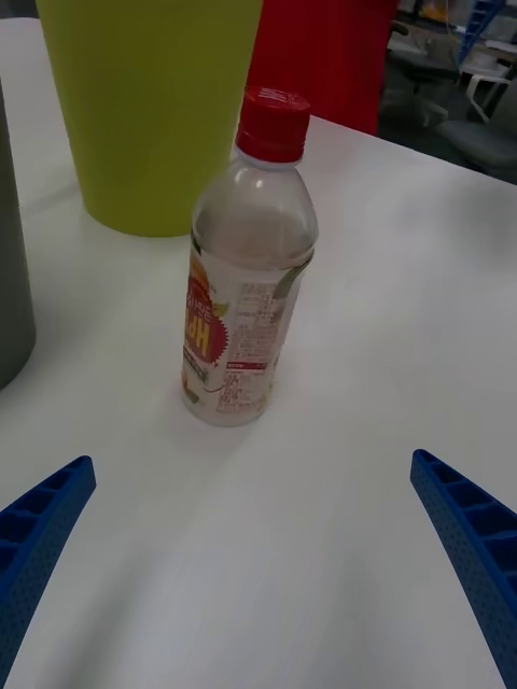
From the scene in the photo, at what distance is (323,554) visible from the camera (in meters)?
0.26

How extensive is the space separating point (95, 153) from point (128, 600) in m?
0.37

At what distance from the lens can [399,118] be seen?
3.35 meters

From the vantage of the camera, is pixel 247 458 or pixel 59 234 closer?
pixel 247 458

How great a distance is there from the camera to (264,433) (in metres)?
0.31

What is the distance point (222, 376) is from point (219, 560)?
4.25 inches

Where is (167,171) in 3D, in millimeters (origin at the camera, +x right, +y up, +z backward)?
(-85, 167, -402)

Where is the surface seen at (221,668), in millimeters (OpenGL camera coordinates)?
(-18, -162, -211)

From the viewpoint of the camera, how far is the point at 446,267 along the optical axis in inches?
20.15

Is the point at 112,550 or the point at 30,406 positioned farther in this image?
the point at 30,406

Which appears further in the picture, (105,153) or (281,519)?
(105,153)

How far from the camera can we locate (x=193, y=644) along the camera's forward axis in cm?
21.5

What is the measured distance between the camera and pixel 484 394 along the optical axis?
1.224ft

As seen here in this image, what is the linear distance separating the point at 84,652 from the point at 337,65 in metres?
0.97

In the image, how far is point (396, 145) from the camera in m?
0.78

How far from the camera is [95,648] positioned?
0.21m

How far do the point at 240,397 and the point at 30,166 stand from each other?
0.44 meters
